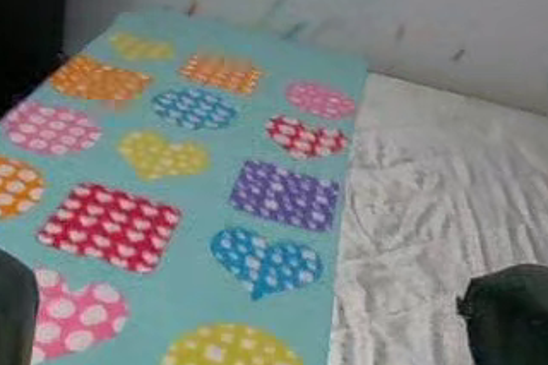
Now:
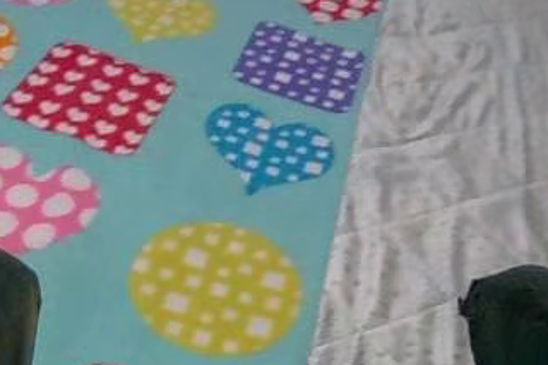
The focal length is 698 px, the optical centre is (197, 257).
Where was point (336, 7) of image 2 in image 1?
[309, 146]
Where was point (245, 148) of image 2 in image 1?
[246, 263]
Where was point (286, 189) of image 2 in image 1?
[285, 295]
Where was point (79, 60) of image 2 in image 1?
[98, 197]
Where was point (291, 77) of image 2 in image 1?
[279, 205]
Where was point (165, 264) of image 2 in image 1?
[189, 360]
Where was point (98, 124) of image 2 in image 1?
[120, 248]
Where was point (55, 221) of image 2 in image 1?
[92, 328]
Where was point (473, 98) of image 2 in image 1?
[434, 215]
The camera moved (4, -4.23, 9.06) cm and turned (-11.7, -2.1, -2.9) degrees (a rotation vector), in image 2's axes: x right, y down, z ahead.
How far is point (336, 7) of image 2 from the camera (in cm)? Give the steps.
Same point in image 1: (309, 146)
Lens distortion: small
Corrected for the turn = (309, 146) rotated by (11.7, 2.1, 2.9) degrees = (352, -2)
Parallax in x = 352 - 336 = 16 px
Pixels from centre = 352 - 197 = 155 px
Depth = (focal length * move right - pixels from centre * move ahead) / parallax = (698 * 4 - 155 * 9.06) / 16 = (2792 - 1404.3) / 16 = 1387.7 / 16 = 86.7 cm
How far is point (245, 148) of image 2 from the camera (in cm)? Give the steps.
Same point in image 1: (246, 263)
Lens distortion: small
Corrected for the turn = (246, 263) rotated by (11.7, 2.1, 2.9) degrees = (276, 122)
Parallax in x = 276 - 245 = 31 px
Pixels from centre = 276 - 197 = 79 px
Depth = (focal length * move right - pixels from centre * move ahead) / parallax = (698 * 4 - 79 * 9.06) / 31 = (2792 - 715.74) / 31 = 2076.26 / 31 = 67.0 cm
